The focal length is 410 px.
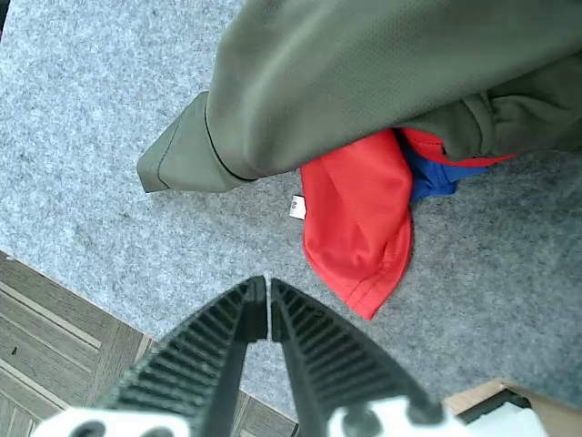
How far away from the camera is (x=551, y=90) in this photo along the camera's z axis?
165 mm

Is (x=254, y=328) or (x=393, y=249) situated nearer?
(x=254, y=328)

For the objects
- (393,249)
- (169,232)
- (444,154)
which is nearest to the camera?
(444,154)

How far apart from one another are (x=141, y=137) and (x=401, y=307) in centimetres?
21.2

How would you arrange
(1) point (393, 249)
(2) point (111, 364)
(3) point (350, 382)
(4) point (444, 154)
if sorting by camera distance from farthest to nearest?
(2) point (111, 364) → (1) point (393, 249) → (4) point (444, 154) → (3) point (350, 382)

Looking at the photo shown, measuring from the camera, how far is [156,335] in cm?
30.2

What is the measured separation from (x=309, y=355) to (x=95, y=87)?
0.286 meters

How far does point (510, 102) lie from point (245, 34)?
119 mm

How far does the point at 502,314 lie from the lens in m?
0.232

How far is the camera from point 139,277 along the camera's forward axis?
304 millimetres

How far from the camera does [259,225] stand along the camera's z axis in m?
0.273

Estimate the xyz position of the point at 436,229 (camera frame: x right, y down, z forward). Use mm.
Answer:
(86, 6, 240)

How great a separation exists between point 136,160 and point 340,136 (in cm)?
18.7

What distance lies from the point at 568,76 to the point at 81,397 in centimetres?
128.7

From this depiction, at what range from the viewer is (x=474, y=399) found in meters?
0.242

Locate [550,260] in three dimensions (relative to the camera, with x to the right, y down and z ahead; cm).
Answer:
(14.2, 2.3, 22.4)

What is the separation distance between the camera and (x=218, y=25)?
10.74 inches

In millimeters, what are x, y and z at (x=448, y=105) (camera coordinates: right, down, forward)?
(59, -42, 152)

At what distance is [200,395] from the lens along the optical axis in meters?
0.083

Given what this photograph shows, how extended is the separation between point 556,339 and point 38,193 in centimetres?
37.0

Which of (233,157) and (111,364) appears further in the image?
(111,364)

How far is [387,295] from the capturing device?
23.2 cm

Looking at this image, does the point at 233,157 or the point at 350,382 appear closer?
the point at 350,382
